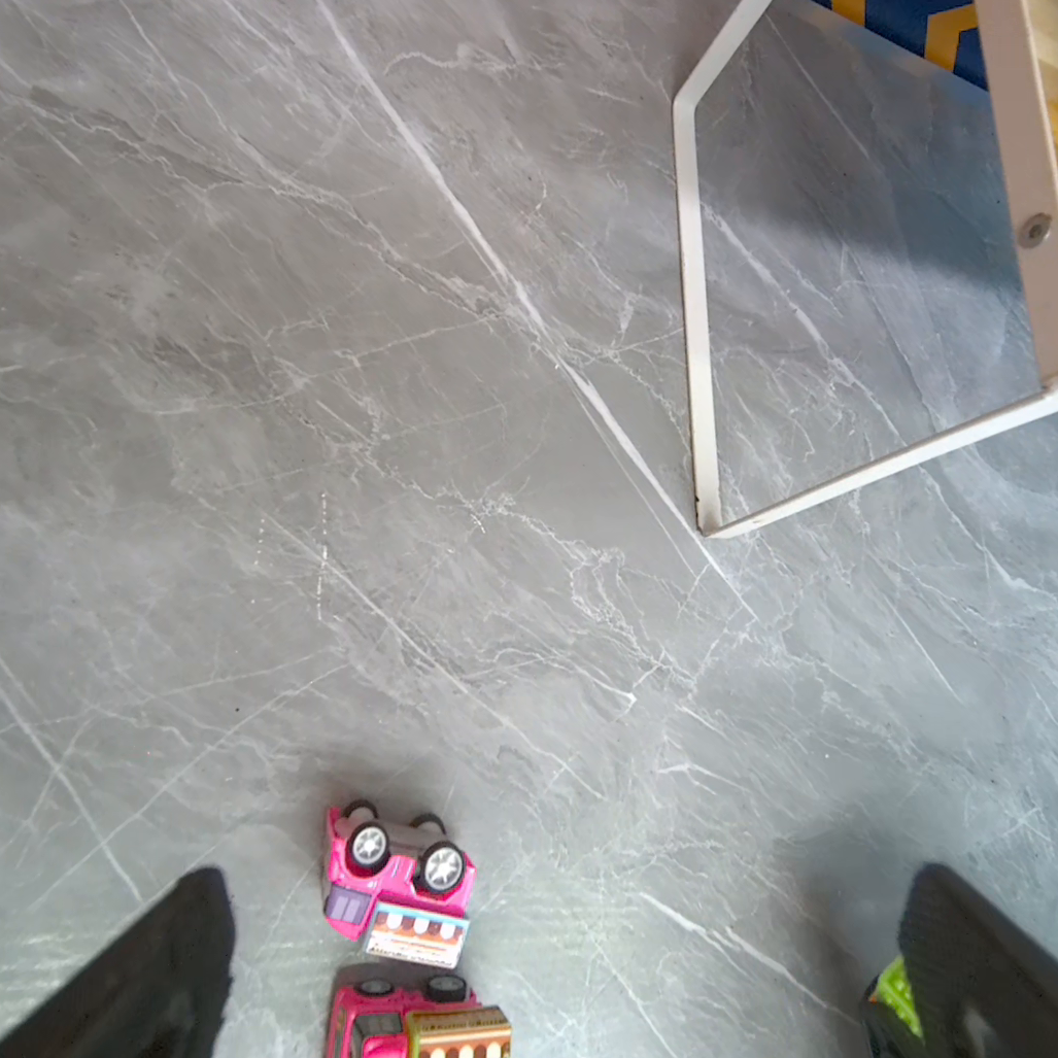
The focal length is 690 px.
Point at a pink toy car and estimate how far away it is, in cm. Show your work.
Pixel: (396, 868)
Edges: (324, 869), (469, 897)
Size in the image = √((469 - 324)² + (897 - 869)²) = 148 px
Physical size ≈ 4.4 cm
Distance from the camera = focal length · physical size / size in the image = 690 · 4.4 / 148 = 20.5 cm
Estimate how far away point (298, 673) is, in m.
0.226
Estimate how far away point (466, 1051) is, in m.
0.196
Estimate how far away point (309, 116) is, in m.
0.264
